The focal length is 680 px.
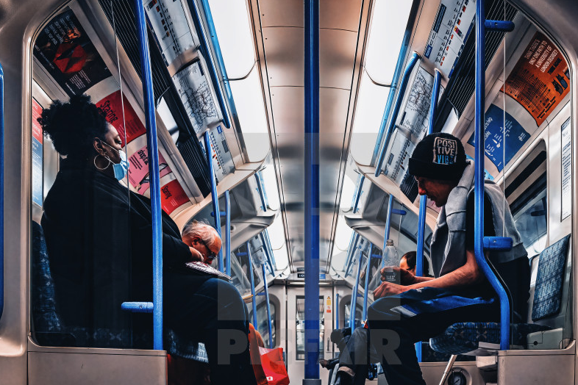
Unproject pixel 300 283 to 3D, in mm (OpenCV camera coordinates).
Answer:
(205, 1621, 12136)

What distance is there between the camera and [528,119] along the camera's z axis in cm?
400

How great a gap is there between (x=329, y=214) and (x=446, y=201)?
634 cm

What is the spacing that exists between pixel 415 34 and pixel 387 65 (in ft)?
1.64

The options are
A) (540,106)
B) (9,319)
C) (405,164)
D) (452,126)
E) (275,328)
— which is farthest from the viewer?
(275,328)

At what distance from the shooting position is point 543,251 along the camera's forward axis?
3433 millimetres

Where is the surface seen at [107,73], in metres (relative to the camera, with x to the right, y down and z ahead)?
(-0.88, -0.58, 3.38)

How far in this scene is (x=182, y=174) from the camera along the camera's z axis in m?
5.67

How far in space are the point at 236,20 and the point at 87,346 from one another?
2301 millimetres

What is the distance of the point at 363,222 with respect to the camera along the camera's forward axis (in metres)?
8.94

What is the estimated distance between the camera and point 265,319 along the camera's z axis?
1182 cm

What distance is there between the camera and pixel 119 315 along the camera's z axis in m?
2.78

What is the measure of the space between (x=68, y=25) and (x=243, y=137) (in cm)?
297

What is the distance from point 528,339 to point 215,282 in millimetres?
1585

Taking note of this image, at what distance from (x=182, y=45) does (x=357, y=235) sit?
604 centimetres

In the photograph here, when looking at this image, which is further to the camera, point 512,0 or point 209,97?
point 209,97

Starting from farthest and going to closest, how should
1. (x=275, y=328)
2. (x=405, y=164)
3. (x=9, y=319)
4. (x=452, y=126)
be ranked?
(x=275, y=328) → (x=405, y=164) → (x=452, y=126) → (x=9, y=319)

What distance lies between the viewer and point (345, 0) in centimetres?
393

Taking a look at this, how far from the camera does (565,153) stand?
3.44 meters

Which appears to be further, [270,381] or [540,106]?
[270,381]

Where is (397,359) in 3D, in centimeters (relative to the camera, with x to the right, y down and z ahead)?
(46, 71, 285)

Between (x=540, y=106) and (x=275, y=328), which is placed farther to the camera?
(x=275, y=328)

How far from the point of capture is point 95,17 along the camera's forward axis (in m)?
3.47
